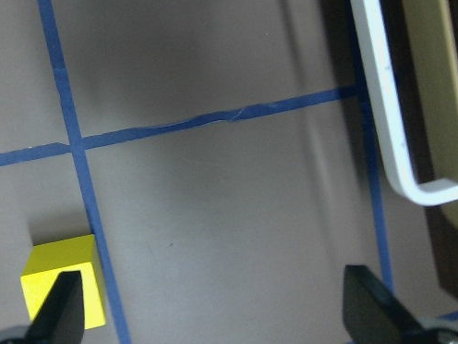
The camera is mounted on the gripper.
Along the tool axis, the block located at (75, 253) sits beyond the tool tip by 156 mm.
Compared with the fingertips, the block located at (75, 253) sits off to the side by 90 mm to the left.
